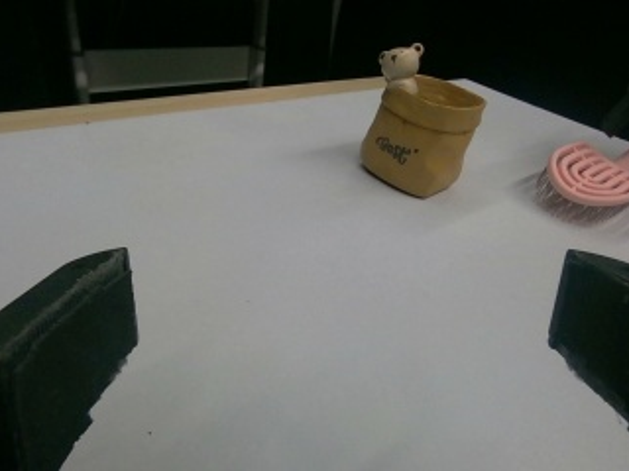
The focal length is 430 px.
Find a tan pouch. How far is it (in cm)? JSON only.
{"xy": [425, 124], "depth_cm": 31.4}
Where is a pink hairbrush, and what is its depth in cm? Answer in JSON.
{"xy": [590, 185], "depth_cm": 35.1}
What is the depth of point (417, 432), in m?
0.182
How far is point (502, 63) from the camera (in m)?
1.288
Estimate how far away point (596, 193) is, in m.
0.342
